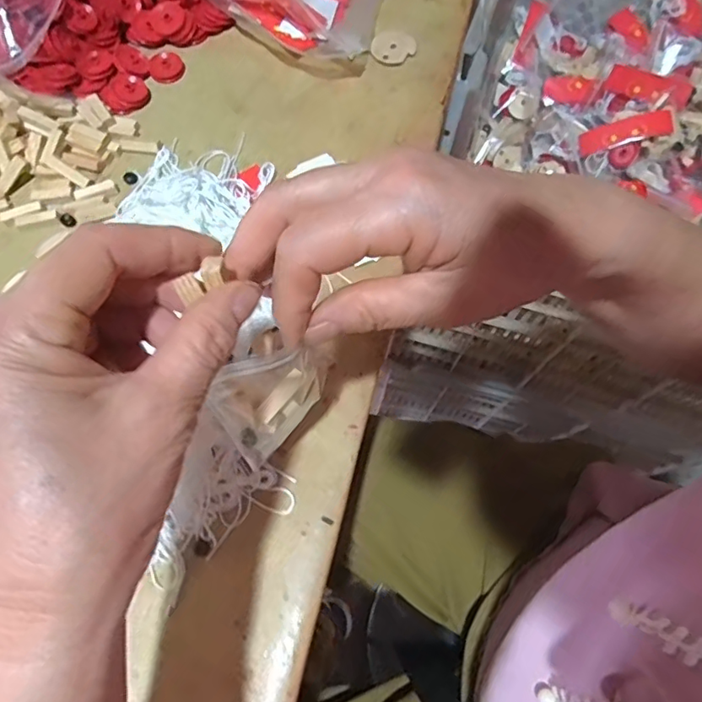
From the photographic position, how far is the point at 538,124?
24.28 inches

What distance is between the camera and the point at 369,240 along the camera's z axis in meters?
0.182

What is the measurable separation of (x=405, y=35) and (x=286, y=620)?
1.526 feet

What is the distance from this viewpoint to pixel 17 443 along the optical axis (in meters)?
0.140

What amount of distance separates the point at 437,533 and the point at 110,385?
0.343 meters

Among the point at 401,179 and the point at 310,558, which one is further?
the point at 310,558

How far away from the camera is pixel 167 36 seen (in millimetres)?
459

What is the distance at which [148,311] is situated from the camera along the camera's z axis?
20.3cm

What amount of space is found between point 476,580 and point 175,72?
0.501 metres

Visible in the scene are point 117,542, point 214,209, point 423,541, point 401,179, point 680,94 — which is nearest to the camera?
point 117,542

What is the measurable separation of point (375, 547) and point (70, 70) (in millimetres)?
467

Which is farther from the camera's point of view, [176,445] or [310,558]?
[310,558]

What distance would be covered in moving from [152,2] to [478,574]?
0.561 meters

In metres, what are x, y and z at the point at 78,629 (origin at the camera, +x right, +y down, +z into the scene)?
(-0.071, 0.072, 0.139)

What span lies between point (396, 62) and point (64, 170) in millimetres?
283

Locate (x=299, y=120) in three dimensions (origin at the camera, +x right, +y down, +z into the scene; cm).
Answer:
(-4.3, -19.1, 44.3)

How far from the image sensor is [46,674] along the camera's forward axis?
5.39 inches

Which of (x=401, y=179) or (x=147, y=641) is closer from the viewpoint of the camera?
(x=401, y=179)

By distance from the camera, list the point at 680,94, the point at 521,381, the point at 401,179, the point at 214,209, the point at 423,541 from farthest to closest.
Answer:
the point at 521,381 > the point at 680,94 > the point at 423,541 > the point at 214,209 > the point at 401,179

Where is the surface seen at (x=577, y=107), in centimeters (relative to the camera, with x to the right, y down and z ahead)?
(25.2, -27.0, 59.5)

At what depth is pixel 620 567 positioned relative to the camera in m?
0.293

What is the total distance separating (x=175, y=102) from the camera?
0.447m

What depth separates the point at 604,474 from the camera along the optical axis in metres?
0.437
